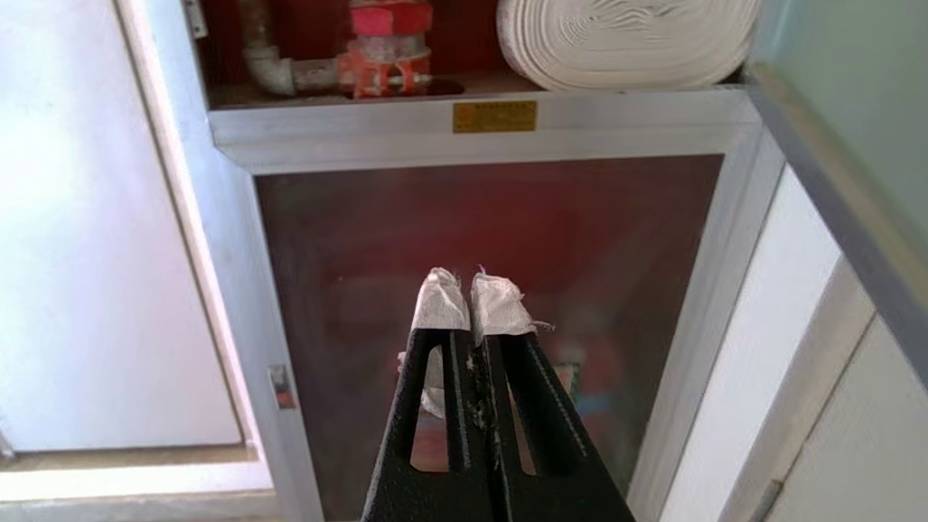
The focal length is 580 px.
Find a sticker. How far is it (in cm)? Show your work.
Position in the image: (481, 116)
Opposite edges: (453, 118), (535, 115)
Apparent size = √((535 - 453)² + (118 - 115)²) = 82 px
Physical size ≈ 8.8 cm
Depth = focal length × physical size / apparent size = 580 × 8.8 / 82 = 62.2 cm
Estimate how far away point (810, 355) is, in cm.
65.7
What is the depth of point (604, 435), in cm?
94.5
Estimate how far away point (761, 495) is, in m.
0.796
